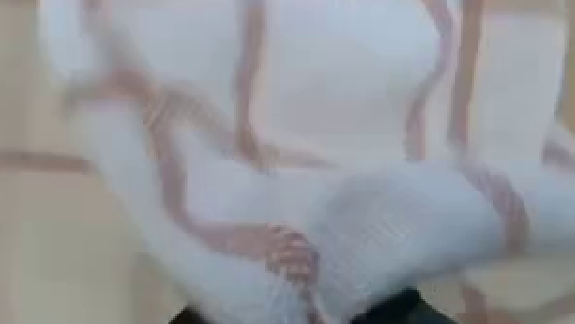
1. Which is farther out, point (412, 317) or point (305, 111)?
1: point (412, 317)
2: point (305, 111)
2: point (305, 111)
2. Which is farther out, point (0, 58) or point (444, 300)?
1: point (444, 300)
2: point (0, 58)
2: point (0, 58)
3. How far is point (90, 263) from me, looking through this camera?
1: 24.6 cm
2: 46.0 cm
1: 24.6 cm
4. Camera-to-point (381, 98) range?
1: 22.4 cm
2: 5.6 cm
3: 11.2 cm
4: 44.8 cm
1: 22.4 cm
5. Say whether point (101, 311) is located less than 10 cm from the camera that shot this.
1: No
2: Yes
1: No
